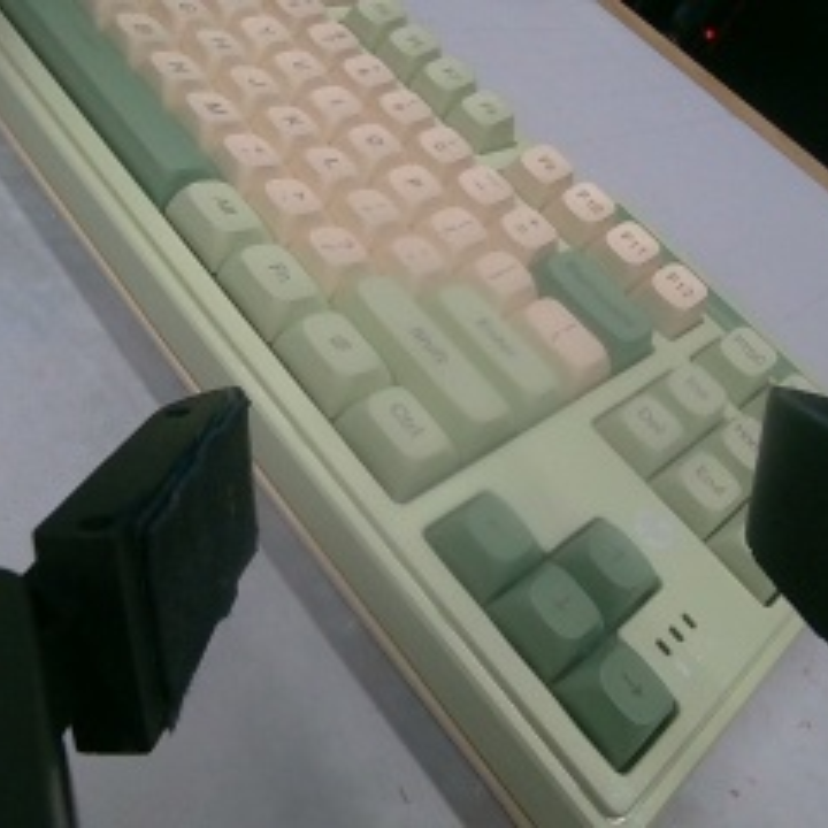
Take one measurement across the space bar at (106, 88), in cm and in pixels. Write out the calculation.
Actual size ≈ 1.7 cm
Endpoints: (82, 109), (130, 70)
Size in the image = √((130 - 82)² + (109 - 70)²) = 62 px
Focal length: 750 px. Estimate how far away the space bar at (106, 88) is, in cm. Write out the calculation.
Distance from the camera = focal length × actual size / size in the image = 750 × 1.7 / 62 = 20.6 cm
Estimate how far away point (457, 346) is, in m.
0.181
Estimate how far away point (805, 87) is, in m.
1.632
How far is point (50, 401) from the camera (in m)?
0.161
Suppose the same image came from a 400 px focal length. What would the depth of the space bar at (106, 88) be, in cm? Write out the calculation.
Distance from the camera = focal length × actual size / size in the image = 400 × 1.7 / 62 = 11.0 cm
